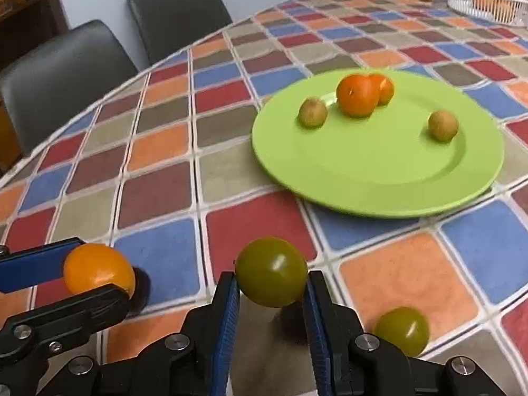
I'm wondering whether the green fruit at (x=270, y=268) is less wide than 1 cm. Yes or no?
no

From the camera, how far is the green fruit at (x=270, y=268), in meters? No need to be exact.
Roughly 0.11 m from the viewpoint.

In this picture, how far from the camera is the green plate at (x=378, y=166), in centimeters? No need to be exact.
Around 25 cm.

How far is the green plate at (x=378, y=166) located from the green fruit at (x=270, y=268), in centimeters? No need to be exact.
Looks like 17 cm.

